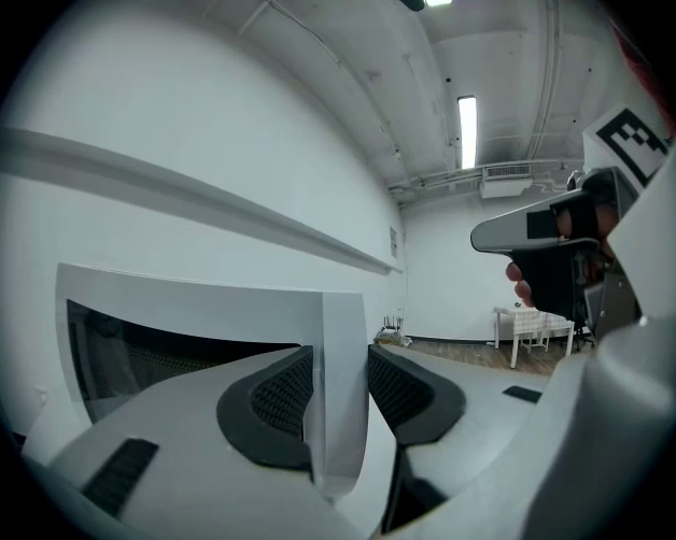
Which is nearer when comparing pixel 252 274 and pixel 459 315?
pixel 252 274

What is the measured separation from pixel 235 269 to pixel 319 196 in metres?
0.848

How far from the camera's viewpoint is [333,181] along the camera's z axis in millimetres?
1418

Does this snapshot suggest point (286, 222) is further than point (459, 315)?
No

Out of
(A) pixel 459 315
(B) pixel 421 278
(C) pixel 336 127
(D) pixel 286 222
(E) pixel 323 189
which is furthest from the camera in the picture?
(B) pixel 421 278

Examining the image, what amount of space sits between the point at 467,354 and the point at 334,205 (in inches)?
114.33

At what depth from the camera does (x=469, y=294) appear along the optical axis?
248.0 cm

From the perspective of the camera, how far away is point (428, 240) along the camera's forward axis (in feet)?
10.045

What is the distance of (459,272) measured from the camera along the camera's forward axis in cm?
264.3

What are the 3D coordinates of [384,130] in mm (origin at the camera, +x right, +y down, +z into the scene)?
(569, -1707, 1568)

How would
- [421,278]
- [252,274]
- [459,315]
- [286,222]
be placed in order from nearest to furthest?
[252,274]
[286,222]
[459,315]
[421,278]

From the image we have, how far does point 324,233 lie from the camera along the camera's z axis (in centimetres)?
129.7

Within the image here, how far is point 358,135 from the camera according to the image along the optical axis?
1.780 meters

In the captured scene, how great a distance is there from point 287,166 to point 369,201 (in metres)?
1.345

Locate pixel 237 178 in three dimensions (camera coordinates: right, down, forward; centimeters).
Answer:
(-54.1, -49.0, 71.8)

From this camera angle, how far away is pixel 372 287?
2316 mm

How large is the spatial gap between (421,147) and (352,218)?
1.849 m

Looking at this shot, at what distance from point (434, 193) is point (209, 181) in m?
3.755

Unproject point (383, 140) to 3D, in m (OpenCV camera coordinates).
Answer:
(0.627, -1.790, 1.827)

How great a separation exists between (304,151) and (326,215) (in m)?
0.571

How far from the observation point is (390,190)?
9.523 feet

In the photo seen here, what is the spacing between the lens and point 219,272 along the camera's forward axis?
2.536ft

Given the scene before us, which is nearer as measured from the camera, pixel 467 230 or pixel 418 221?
pixel 467 230
